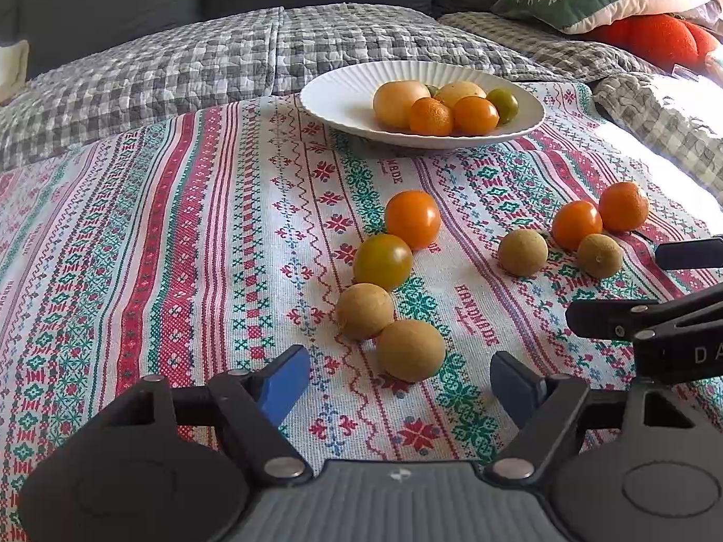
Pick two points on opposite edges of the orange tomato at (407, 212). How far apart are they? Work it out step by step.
True size: about 3.3 cm
Opposite edges: (390, 200), (436, 234)
Apparent size = sqrt((436 - 390)^2 + (234 - 200)^2) = 57 px
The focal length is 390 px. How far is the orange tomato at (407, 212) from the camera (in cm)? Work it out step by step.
Depth = focal length * true size / apparent size = 390 * 3.3 / 57 = 22.6 cm
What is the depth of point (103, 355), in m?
0.150
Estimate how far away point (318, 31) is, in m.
0.441
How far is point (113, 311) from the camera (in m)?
0.169
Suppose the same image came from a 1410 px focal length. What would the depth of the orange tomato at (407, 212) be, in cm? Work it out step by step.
Depth = focal length * true size / apparent size = 1410 * 3.3 / 57 = 81.6 cm
